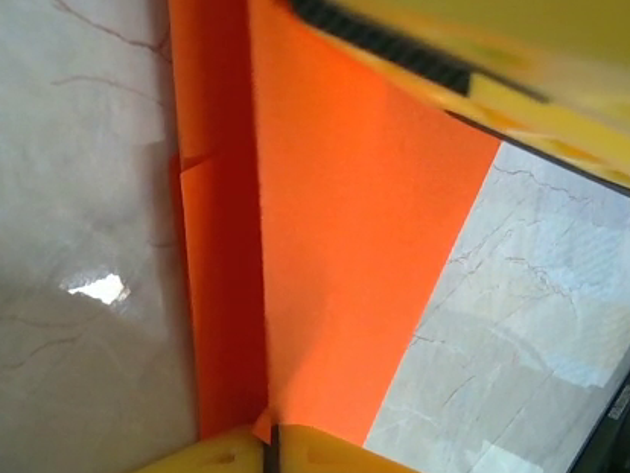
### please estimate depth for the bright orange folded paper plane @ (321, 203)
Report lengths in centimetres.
9.0 centimetres

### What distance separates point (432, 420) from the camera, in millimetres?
155 millimetres

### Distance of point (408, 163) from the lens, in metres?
0.109 metres

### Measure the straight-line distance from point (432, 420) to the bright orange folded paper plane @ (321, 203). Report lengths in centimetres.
8.8 centimetres

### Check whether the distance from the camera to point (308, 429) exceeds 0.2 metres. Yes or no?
no

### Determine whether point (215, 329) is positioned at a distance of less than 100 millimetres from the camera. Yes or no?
yes

